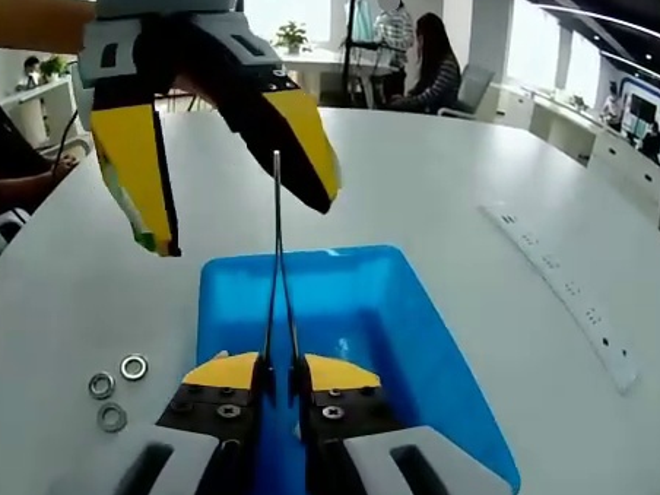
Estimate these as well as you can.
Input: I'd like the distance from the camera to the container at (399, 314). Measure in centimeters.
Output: I'd estimate 18.6 centimeters.
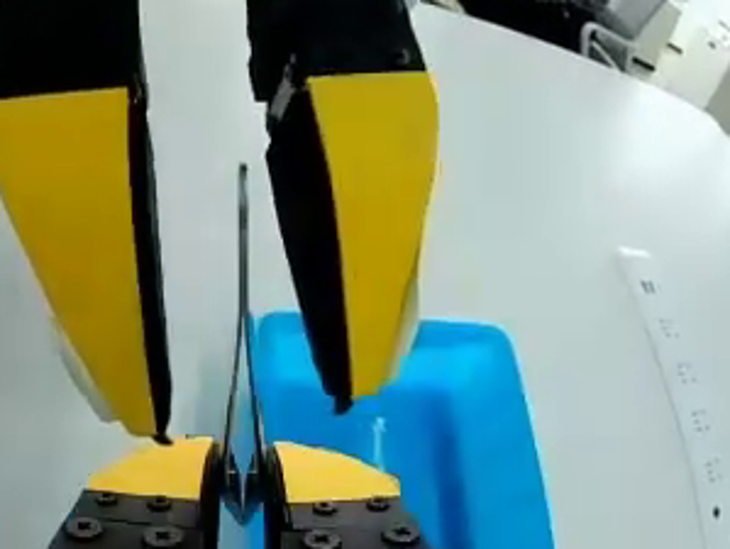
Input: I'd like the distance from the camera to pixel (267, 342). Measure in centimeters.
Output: I'd estimate 20.5 centimeters.
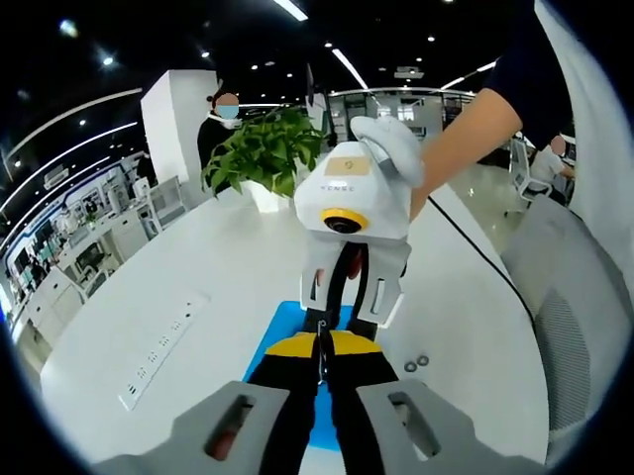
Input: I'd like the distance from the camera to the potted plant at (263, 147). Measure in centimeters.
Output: I'd estimate 50.4 centimeters.
